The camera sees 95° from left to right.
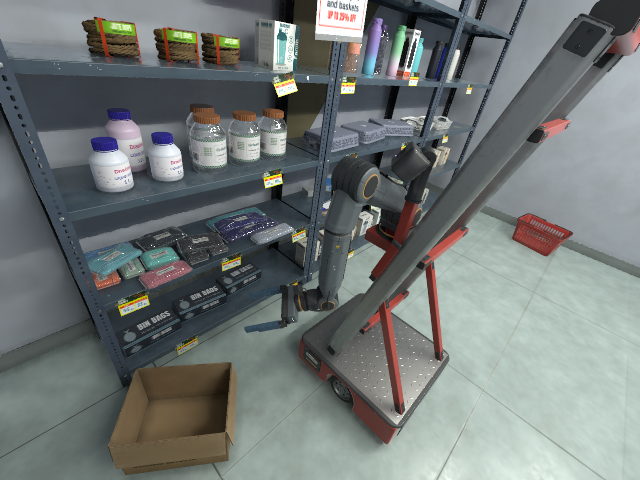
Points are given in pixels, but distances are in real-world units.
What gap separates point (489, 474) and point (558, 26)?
3.471m

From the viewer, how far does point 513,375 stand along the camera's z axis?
168.9 cm

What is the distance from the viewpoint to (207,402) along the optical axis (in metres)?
1.348

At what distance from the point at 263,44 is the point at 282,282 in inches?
51.55

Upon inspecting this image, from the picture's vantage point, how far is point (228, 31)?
1.358 meters

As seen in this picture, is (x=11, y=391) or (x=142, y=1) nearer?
(x=142, y=1)

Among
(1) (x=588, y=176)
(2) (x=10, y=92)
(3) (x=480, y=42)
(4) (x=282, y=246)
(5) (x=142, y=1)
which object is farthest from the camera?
(3) (x=480, y=42)

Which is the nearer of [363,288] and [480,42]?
[363,288]

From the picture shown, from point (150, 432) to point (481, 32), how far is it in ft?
12.380

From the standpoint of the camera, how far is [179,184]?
113.6 cm

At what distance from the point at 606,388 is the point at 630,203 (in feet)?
6.215

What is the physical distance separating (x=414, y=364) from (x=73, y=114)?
1.789 meters

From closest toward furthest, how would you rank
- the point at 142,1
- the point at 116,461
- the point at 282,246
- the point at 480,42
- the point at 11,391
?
the point at 116,461 → the point at 142,1 → the point at 11,391 → the point at 282,246 → the point at 480,42

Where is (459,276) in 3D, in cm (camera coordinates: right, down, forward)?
(113.9, 29.8, 241.3)

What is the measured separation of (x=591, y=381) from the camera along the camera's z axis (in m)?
1.726

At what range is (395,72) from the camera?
76.85 inches

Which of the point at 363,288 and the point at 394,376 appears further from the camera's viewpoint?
the point at 363,288

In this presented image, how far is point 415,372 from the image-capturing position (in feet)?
4.610

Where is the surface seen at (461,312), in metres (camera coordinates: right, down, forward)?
(0.989, 0.507, 2.064)

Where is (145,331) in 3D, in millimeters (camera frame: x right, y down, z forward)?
(-847, 444, 1434)

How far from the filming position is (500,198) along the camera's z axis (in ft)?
11.034

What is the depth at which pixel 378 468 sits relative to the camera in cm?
122.5

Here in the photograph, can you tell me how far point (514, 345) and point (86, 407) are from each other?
232.1cm
